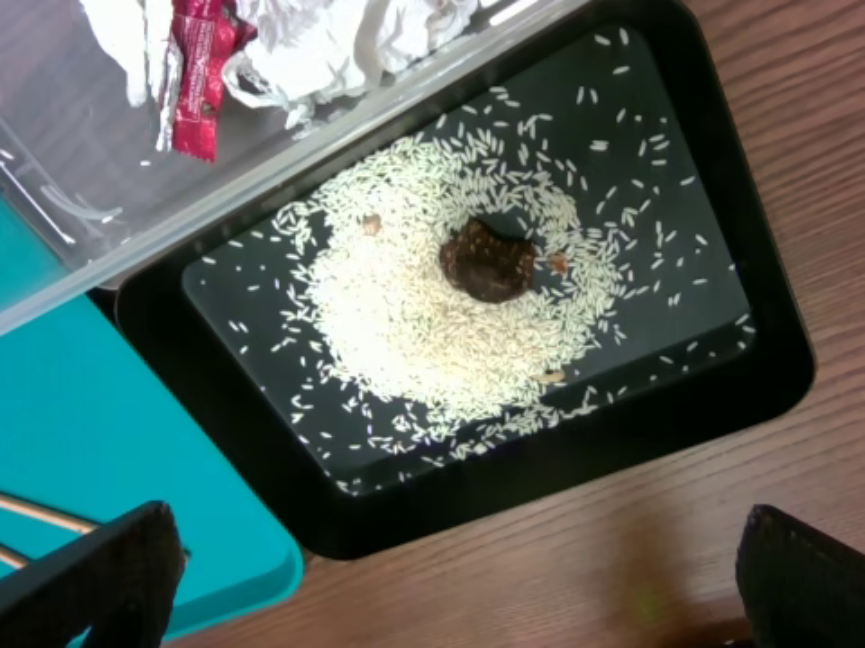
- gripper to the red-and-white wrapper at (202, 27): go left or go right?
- Left, judging by the image.
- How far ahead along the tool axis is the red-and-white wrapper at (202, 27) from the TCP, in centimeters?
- About 16.7 cm along the axis.
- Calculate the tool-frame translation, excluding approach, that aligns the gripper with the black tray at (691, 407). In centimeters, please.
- You'd move 11.4 cm right and 8.6 cm down.
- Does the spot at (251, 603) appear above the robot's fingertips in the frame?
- No.
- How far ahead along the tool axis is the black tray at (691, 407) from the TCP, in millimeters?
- Estimated 171 mm.
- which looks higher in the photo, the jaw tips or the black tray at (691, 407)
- The black tray at (691, 407) is higher in the photo.
